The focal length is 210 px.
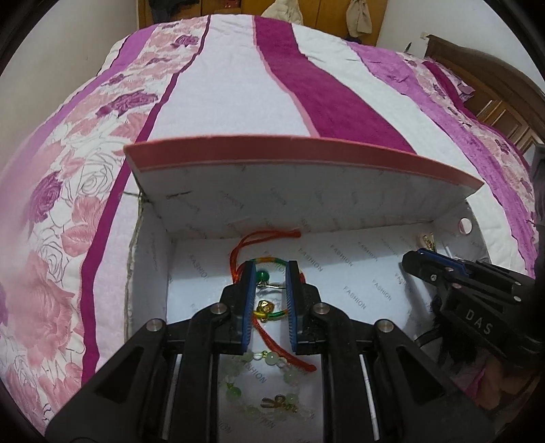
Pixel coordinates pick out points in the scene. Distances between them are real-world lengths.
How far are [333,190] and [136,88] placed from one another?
0.422m

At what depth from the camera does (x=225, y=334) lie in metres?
0.068

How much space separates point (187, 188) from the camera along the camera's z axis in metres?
0.098

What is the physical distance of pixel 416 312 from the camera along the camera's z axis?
12.6 centimetres

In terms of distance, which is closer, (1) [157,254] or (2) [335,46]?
(1) [157,254]

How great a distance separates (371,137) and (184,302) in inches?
11.71

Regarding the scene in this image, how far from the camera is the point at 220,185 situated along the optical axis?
10.1 cm

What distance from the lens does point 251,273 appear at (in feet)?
0.337

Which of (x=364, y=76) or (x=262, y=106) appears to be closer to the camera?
(x=262, y=106)

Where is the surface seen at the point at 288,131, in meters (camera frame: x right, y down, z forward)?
(0.023, -0.101, 0.232)

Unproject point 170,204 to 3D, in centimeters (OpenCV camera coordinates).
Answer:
(-5.4, -0.7, 10.5)

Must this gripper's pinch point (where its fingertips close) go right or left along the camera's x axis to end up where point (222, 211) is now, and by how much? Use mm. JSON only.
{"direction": "left", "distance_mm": 27}

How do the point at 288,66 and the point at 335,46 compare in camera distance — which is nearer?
the point at 288,66

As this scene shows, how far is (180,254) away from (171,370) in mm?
87

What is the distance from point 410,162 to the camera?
0.100 m

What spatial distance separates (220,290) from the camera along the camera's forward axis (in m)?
0.124

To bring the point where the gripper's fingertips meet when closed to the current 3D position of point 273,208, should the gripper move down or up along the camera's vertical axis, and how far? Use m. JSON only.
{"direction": "up", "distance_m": 0.040}

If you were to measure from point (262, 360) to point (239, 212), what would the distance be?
3.56 inches

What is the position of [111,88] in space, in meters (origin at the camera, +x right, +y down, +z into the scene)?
(-0.356, -0.291, 0.304)

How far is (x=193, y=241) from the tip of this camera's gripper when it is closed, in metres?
0.057

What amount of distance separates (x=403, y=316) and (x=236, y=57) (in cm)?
64.2

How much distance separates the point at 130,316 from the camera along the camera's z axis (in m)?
0.066

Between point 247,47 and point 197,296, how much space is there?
77.6 cm

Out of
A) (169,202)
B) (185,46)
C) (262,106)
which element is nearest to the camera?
(169,202)

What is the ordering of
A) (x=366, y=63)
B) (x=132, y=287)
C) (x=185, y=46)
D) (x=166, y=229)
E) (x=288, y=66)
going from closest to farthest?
(x=132, y=287) < (x=166, y=229) < (x=288, y=66) < (x=185, y=46) < (x=366, y=63)

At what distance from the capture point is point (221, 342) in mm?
65

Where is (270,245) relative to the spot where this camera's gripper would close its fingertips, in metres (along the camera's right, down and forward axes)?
(0.001, -0.015, 0.017)
